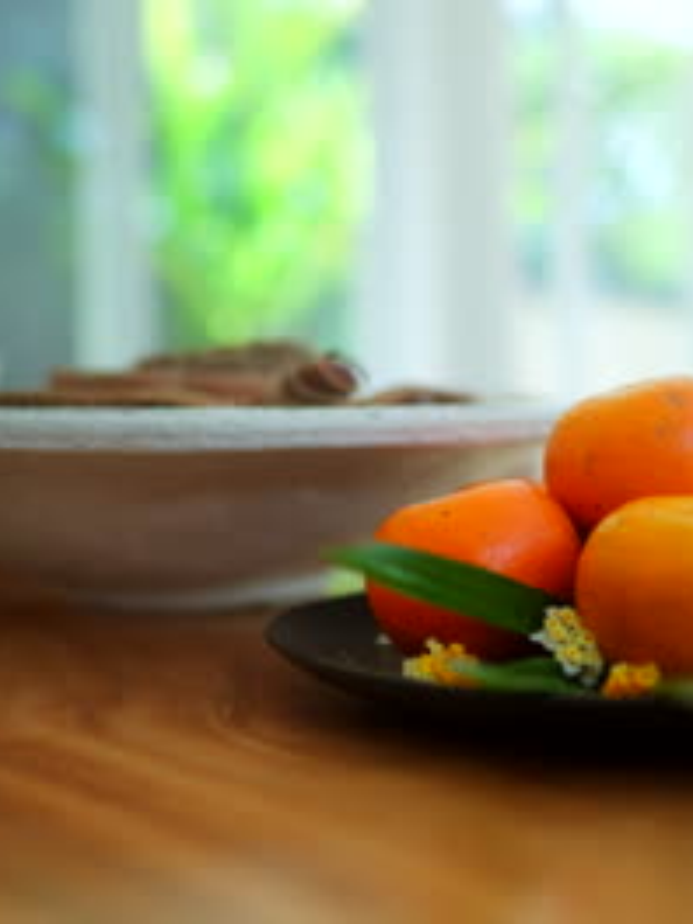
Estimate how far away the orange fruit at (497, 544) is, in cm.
51.6
